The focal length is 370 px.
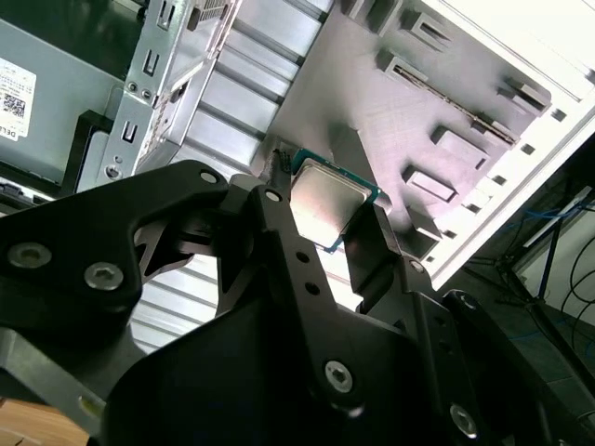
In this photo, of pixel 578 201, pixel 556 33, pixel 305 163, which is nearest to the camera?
pixel 305 163

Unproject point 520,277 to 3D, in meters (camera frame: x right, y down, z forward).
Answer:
(0.844, 0.216, 1.376)

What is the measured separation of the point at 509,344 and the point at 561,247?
1500mm

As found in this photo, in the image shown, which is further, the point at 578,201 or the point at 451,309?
the point at 578,201

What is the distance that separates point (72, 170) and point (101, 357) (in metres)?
0.170

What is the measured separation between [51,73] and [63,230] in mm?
158

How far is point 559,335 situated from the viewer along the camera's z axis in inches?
42.82

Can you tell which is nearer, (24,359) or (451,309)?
(24,359)

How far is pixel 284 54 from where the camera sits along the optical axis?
0.326 metres

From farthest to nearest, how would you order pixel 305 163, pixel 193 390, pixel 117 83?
pixel 117 83
pixel 305 163
pixel 193 390

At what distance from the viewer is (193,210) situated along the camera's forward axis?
0.102 metres

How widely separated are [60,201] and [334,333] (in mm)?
63

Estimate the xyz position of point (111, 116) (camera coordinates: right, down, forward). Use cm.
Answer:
(-9.9, -5.5, 19.5)

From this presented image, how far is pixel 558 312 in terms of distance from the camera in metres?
1.499

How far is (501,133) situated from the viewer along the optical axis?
1.085 ft

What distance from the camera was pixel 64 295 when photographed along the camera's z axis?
0.060 metres

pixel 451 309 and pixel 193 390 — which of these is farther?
pixel 451 309

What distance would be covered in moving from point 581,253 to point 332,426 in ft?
5.378

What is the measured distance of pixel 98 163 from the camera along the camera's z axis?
19.8 centimetres

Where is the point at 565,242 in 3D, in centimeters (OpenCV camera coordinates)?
(96.3, 8.2, 130.2)

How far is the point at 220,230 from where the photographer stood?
11.3 centimetres

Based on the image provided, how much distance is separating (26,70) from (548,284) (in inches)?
66.61

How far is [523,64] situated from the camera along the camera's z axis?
0.326m
